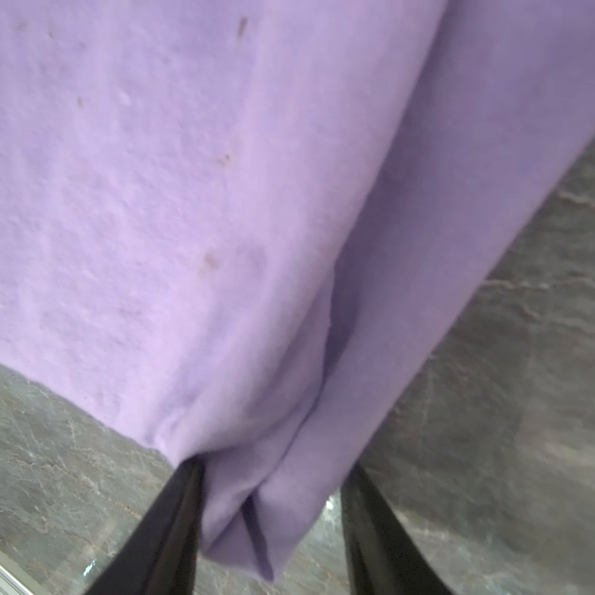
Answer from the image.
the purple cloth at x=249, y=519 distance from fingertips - 1 centimeter.
